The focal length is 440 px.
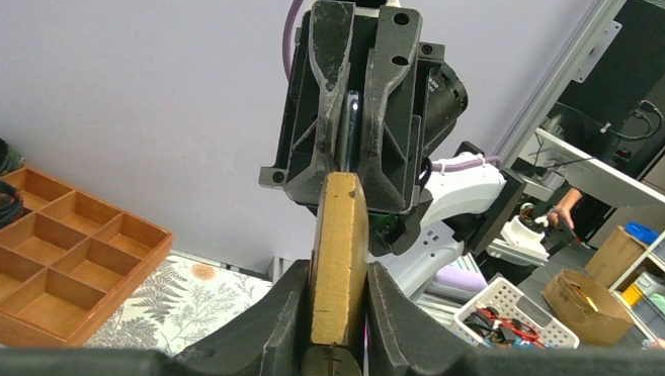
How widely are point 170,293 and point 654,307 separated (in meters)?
4.16

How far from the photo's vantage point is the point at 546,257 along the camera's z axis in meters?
1.39

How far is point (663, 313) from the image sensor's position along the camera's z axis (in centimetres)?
337.7

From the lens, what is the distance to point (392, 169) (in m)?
0.20

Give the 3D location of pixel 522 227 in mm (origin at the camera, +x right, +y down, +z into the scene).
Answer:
(626, 132, 1405)

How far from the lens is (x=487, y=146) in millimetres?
787

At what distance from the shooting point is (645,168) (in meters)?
4.22

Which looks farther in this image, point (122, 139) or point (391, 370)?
point (122, 139)

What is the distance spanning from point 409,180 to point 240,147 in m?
0.58

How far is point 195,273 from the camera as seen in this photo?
730 mm

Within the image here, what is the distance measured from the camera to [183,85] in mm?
692

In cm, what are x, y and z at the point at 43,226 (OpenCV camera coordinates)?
(-42.2, 5.7, 63.9)

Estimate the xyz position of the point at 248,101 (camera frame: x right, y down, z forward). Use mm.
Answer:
(-135, -138, 713)

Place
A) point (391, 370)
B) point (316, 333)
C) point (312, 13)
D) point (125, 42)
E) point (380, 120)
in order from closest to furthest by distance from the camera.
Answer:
point (391, 370) → point (316, 333) → point (380, 120) → point (312, 13) → point (125, 42)

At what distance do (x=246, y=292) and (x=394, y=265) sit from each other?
31.1cm

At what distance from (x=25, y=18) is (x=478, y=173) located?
2.132 feet

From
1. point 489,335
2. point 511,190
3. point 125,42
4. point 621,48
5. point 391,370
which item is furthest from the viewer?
point 489,335

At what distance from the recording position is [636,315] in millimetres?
3557

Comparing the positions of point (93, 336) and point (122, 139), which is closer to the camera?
point (93, 336)

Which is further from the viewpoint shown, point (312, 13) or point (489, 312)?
point (489, 312)

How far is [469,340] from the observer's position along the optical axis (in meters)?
0.75

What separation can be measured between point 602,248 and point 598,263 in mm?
151

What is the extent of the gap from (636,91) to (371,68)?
0.82 m
